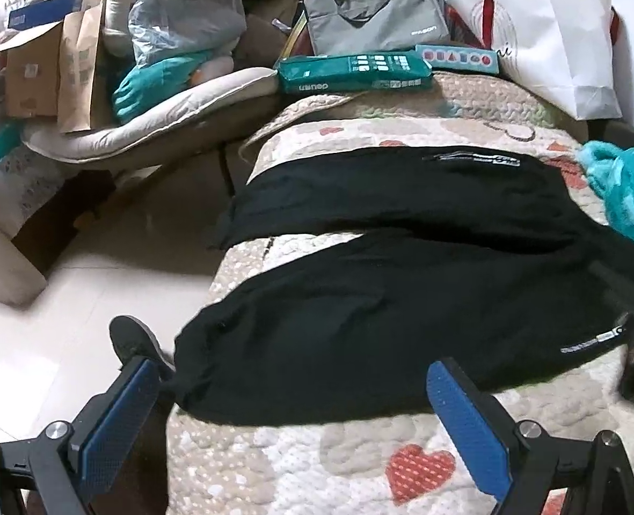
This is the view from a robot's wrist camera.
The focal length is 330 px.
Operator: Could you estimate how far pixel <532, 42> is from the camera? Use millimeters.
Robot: Approximately 492 mm.
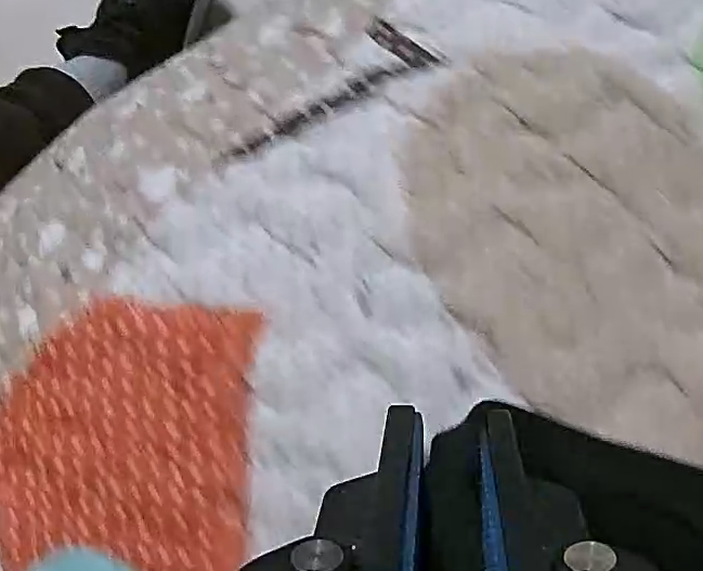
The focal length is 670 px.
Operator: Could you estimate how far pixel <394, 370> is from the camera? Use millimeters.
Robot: Approximately 143 mm.
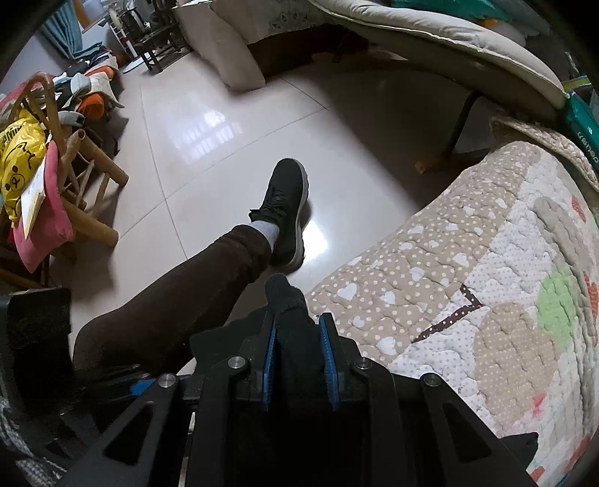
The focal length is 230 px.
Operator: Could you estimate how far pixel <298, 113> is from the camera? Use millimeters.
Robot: Approximately 650 mm.
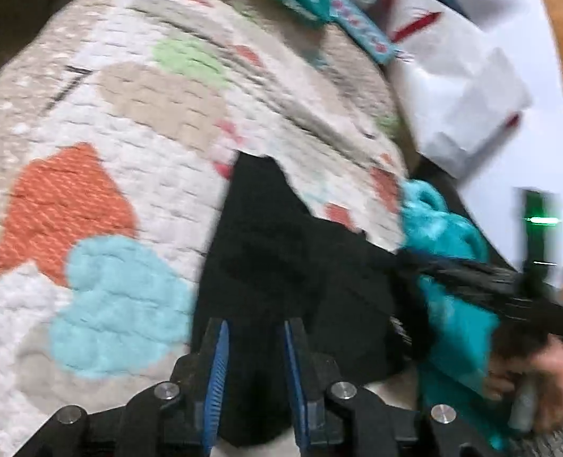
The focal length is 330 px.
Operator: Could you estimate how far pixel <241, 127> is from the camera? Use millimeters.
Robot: Approximately 320 mm.
